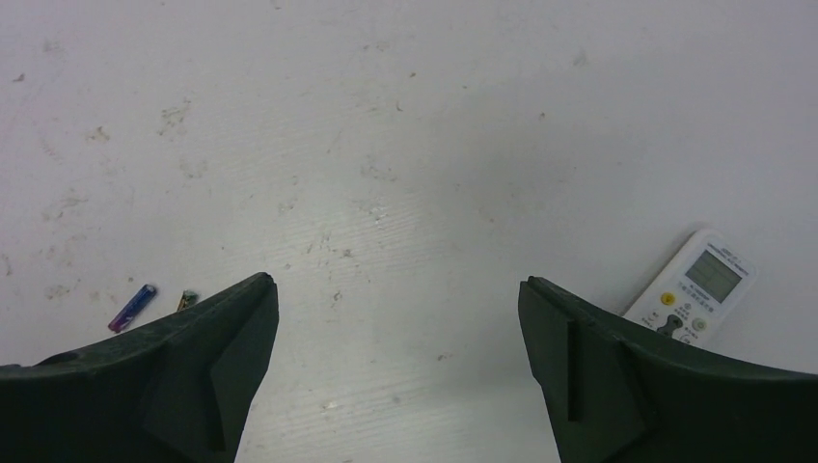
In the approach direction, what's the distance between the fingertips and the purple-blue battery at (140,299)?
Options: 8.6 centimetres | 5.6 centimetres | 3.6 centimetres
8.6 centimetres
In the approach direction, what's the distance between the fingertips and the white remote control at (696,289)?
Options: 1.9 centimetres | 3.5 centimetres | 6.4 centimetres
6.4 centimetres
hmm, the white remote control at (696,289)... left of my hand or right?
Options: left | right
right
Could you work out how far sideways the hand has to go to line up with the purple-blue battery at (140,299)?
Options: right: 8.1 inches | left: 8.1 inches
left: 8.1 inches
